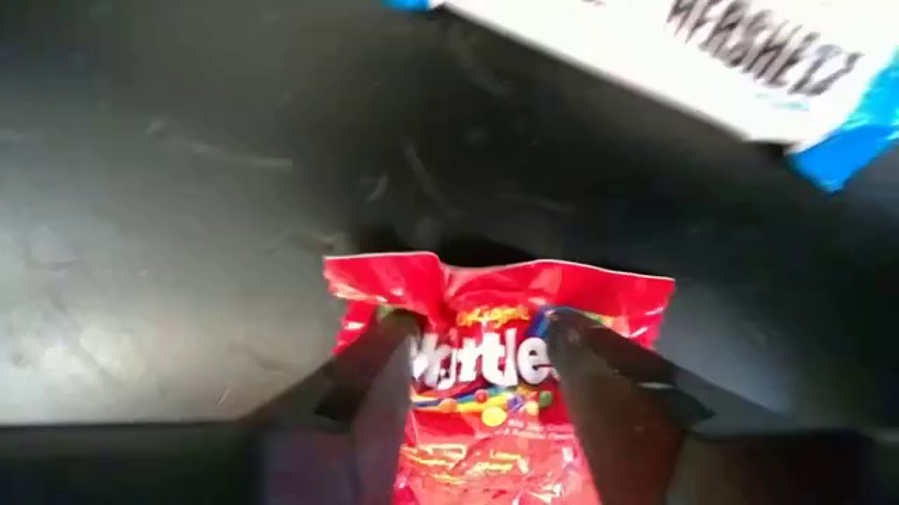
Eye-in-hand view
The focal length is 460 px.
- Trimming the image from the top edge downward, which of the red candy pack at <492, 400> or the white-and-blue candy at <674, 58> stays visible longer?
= the red candy pack
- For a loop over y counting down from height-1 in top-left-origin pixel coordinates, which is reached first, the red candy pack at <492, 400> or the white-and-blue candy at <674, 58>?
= the red candy pack
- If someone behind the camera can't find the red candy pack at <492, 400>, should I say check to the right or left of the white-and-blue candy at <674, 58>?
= left
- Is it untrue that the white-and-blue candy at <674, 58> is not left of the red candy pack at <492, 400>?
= no
